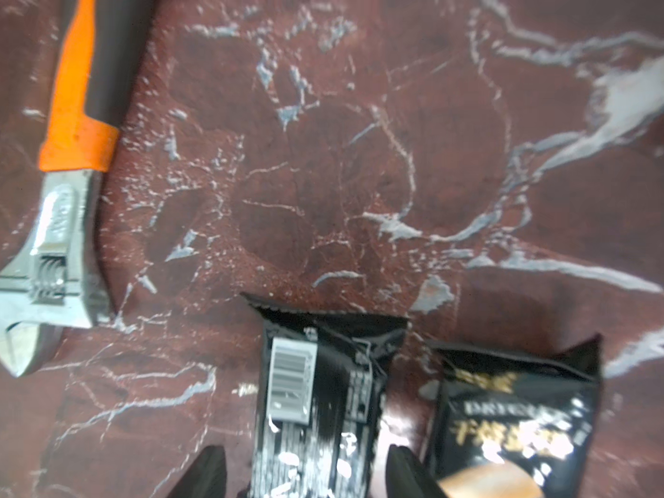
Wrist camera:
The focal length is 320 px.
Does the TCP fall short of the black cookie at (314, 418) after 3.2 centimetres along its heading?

no

